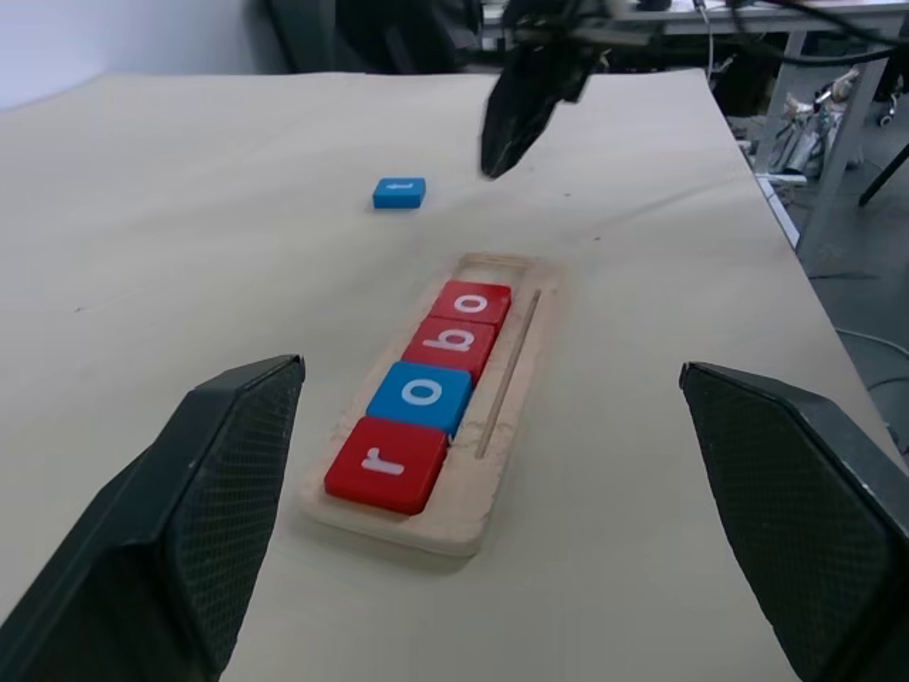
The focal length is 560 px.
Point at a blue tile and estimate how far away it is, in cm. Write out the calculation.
Pixel: (418, 394)
Endpoints: (381, 385), (464, 404)
Apparent span = √((464 − 381)² + (404 − 385)²) = 85 px
True span ≈ 2.9 cm
Depth = focal length × true span / apparent span = 560 × 2.9 / 85 = 19.1 cm
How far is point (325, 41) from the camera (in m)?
0.920
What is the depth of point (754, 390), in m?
0.076
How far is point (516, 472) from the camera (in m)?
0.169
